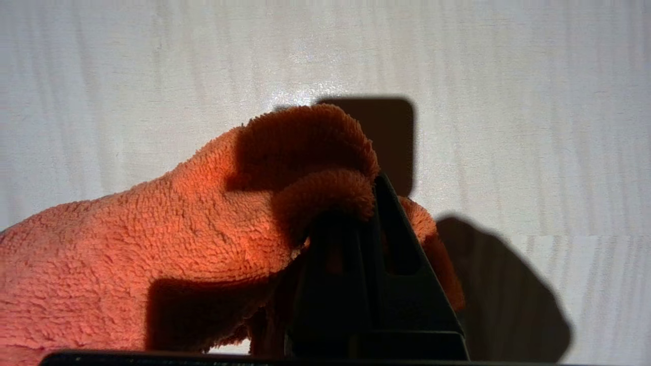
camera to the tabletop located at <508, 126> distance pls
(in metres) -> Roughly 0.15 m
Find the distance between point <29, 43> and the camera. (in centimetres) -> Roughly 15 cm
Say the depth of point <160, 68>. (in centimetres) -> Roughly 15 cm
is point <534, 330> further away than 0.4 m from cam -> Nope
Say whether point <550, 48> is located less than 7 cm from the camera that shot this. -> Nope
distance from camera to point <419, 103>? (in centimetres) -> Roughly 15 cm
